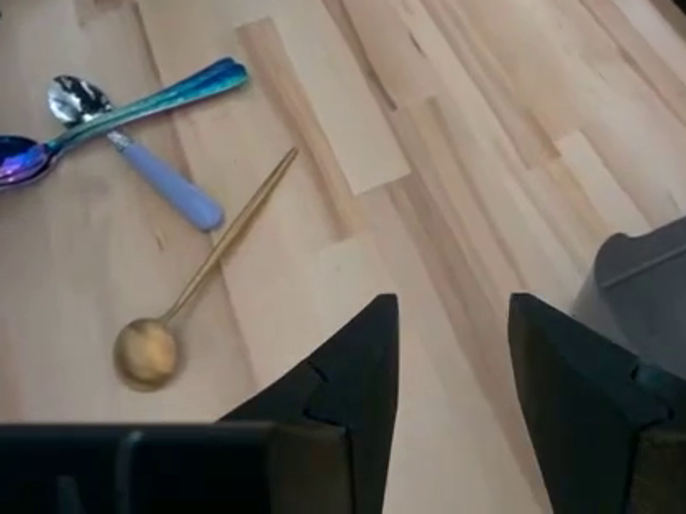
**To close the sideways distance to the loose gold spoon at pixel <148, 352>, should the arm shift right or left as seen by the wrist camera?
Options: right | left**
left

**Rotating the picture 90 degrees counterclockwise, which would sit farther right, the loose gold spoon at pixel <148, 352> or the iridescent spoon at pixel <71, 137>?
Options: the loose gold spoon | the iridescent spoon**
the loose gold spoon

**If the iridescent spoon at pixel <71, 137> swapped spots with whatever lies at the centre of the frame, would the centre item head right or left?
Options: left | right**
left

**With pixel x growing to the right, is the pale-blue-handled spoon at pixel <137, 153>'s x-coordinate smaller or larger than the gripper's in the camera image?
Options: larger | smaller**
smaller

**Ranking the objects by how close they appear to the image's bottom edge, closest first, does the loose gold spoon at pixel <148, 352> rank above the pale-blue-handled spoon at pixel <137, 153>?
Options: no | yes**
yes

